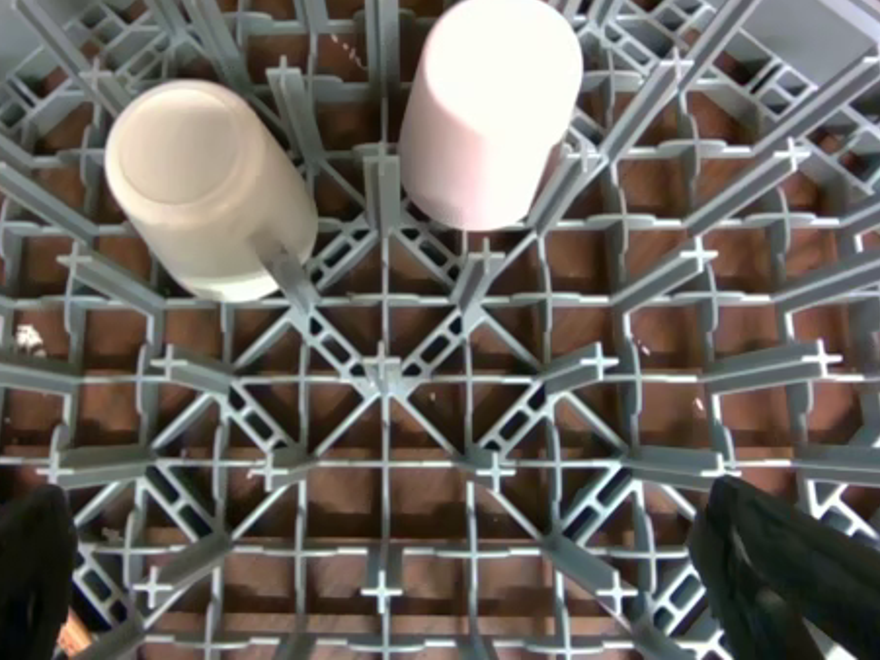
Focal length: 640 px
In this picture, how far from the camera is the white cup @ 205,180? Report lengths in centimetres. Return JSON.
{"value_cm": 22}
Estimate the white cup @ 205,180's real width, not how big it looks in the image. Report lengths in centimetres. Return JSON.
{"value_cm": 6}
